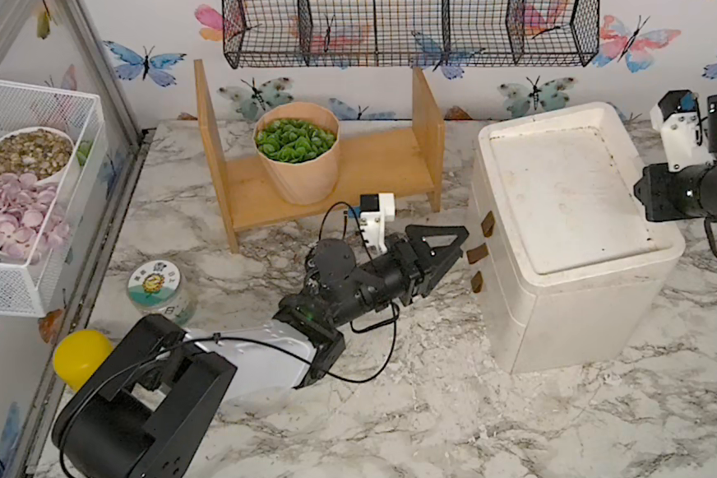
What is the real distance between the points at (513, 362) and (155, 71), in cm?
82.5
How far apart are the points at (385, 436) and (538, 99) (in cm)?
71.5
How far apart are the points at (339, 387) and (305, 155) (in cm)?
34.7
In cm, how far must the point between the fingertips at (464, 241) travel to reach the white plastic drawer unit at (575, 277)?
14.9
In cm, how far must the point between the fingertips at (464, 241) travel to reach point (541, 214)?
10.7
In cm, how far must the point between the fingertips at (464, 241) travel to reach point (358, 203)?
14.7
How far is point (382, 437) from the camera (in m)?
0.86
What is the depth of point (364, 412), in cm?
88.7
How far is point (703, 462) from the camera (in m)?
0.84
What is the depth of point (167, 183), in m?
1.17
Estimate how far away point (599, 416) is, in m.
0.88
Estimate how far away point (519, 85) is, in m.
1.22
